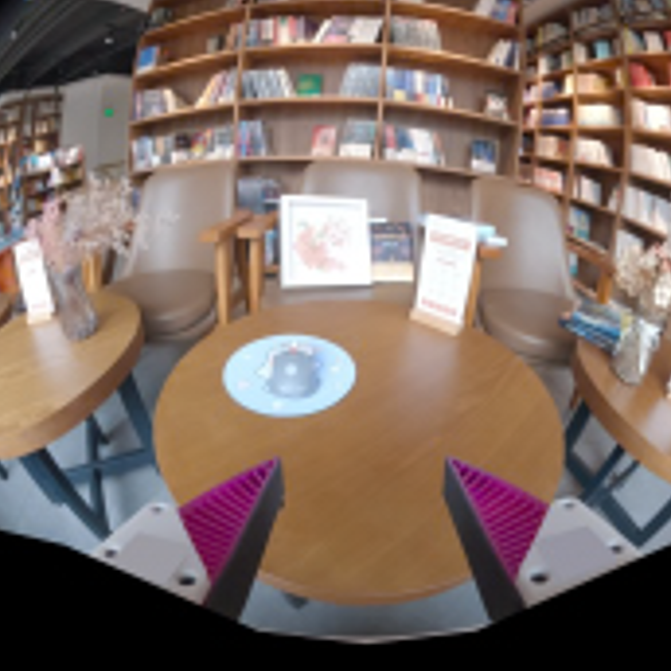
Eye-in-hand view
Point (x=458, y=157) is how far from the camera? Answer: 198 centimeters
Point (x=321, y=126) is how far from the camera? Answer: 196 centimeters
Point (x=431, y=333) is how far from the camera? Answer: 64 centimeters
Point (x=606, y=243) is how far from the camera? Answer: 216 centimeters
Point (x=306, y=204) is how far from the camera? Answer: 102 centimeters
